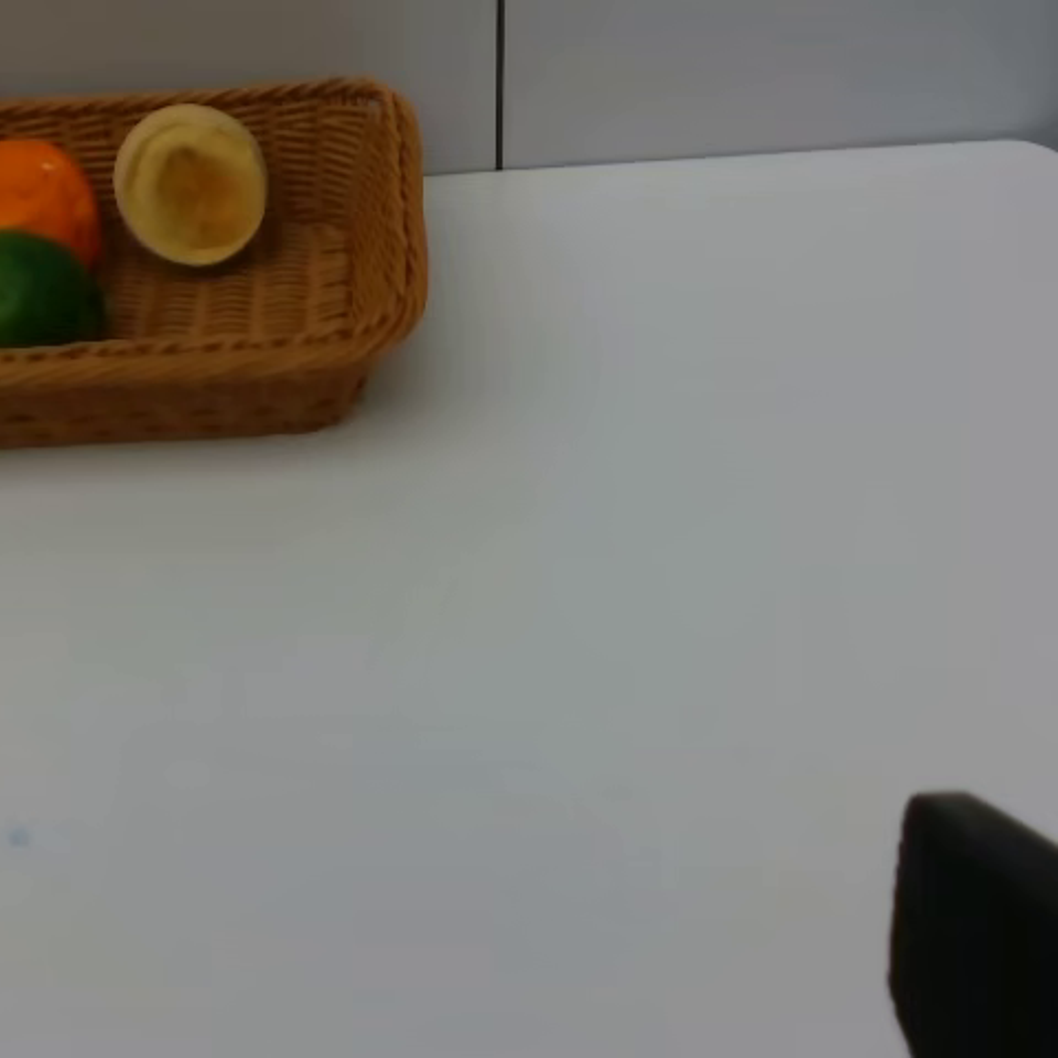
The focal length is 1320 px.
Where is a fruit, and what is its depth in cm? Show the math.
Location: (188, 175)
Endpoints: (190, 104), (190, 263)
Size in pixels = 263 - 104 = 159 px
Real size: about 6.5 cm
Distance from the camera = focal length * real size / size in pixels = 1320 * 6.5 / 159 = 54.0 cm
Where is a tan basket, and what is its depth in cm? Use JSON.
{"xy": [267, 342], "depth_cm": 48.1}
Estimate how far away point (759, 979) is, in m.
0.366
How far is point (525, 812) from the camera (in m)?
0.408
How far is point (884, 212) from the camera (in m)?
0.620
